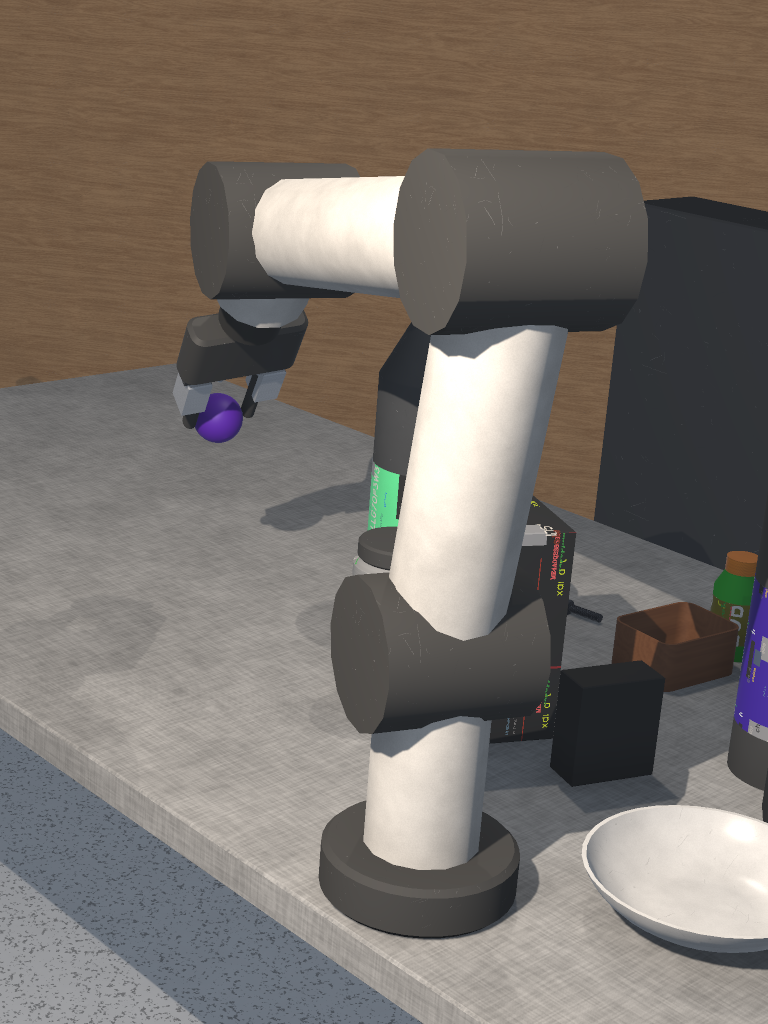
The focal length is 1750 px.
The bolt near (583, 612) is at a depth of 5.3 feet.
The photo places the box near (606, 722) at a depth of 4.2 feet.
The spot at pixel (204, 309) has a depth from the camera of 13.4 feet.
